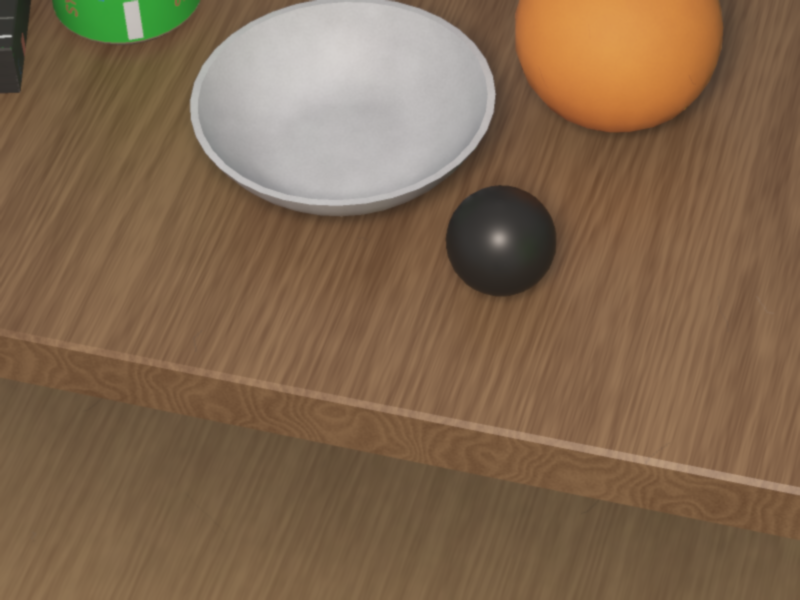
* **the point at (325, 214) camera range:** 101 centimetres
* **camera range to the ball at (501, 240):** 97 centimetres
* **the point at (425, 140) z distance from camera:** 106 centimetres
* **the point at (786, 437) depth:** 95 centimetres
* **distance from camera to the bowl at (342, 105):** 107 centimetres
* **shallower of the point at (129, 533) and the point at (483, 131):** The point at (483, 131)
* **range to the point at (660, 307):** 99 centimetres
